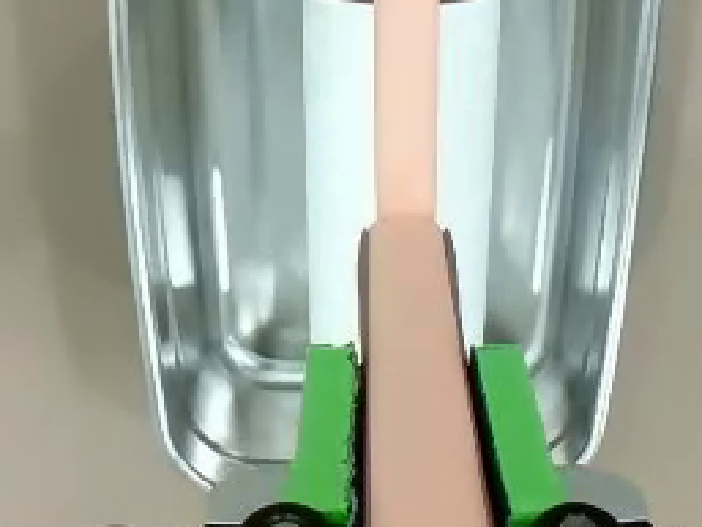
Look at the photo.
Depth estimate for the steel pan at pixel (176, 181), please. 27.6 centimeters
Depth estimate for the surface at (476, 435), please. 13.6 centimeters
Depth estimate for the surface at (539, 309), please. 30.4 centimeters
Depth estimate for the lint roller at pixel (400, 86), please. 18.3 centimeters
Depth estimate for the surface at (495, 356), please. 15.0 centimeters
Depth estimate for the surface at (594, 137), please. 26.1 centimeters
